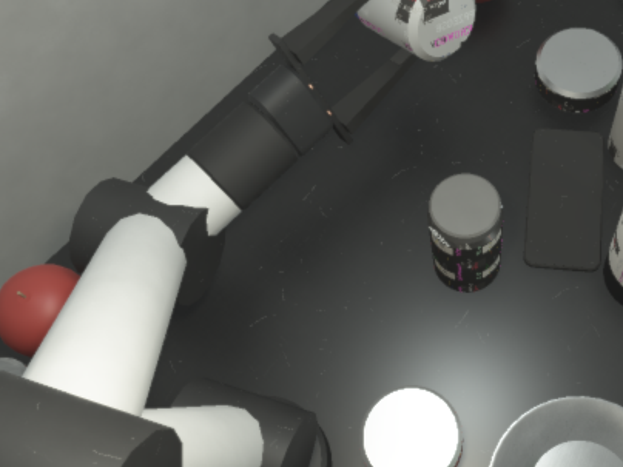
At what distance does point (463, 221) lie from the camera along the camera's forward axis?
66.3 cm

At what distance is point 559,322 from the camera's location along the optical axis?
2.445 feet

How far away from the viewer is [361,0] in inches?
27.90

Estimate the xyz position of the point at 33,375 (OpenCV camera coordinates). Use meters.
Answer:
(-0.137, 0.071, 0.454)

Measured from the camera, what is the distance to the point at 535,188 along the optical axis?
0.79 metres

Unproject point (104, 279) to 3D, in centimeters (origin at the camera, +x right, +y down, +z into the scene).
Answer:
(-12.9, 2.9, 56.4)

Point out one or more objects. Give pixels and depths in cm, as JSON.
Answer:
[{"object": "can", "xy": [577, 70], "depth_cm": 80.5}, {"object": "jar", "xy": [417, 5], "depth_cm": 69.1}]

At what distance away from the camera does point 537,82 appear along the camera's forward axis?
83.1 centimetres

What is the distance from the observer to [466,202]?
2.194ft

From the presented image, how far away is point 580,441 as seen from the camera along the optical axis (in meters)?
0.70

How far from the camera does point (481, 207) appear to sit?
2.181 ft
